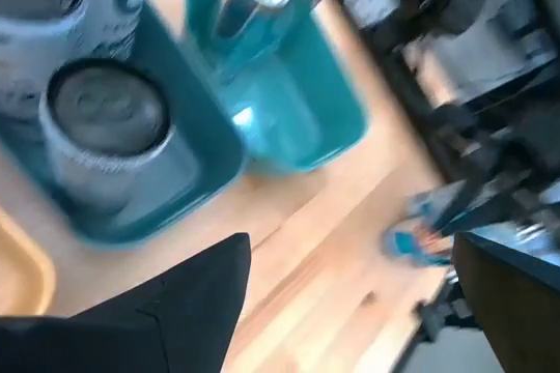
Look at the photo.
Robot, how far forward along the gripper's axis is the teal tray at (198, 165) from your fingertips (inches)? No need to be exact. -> About 9 inches
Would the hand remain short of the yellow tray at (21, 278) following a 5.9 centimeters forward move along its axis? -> Yes
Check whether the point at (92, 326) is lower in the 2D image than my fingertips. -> Yes
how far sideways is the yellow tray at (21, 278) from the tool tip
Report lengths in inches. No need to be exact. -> Left by 9 inches
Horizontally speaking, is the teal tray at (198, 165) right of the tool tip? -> No
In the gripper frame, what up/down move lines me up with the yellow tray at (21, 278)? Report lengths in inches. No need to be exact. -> Down by 3 inches
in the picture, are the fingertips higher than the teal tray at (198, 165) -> No
